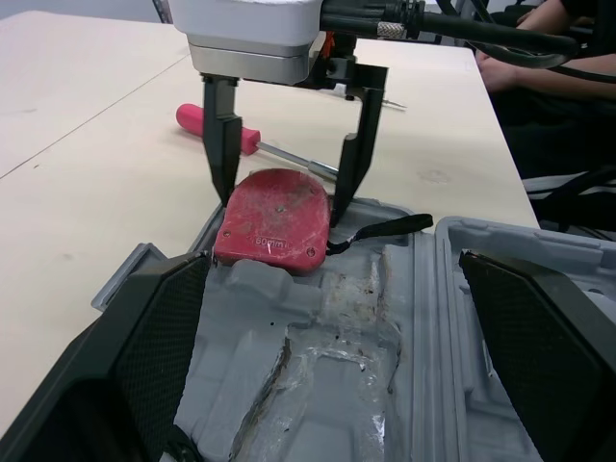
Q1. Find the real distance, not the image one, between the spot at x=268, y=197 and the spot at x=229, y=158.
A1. Approx. 34 mm.

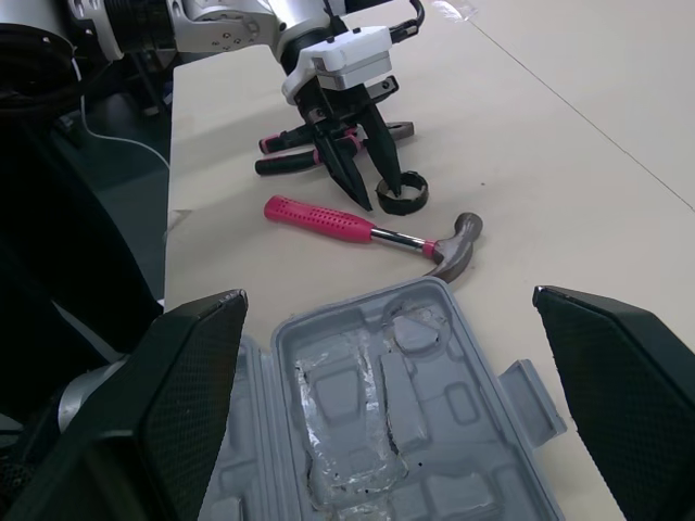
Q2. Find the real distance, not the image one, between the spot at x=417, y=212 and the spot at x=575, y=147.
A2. Approx. 154 mm.

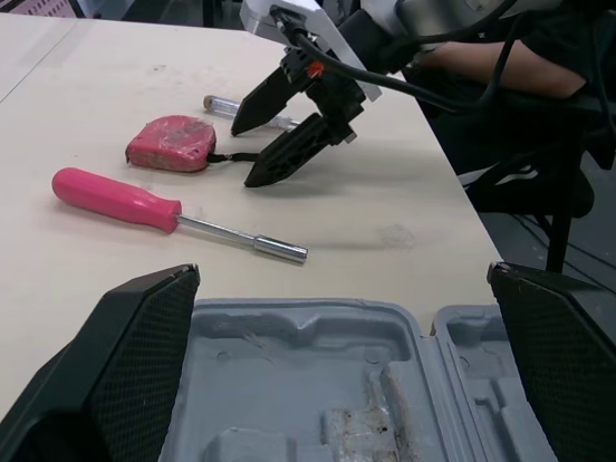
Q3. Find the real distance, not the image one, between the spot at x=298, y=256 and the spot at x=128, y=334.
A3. Approx. 209 mm.

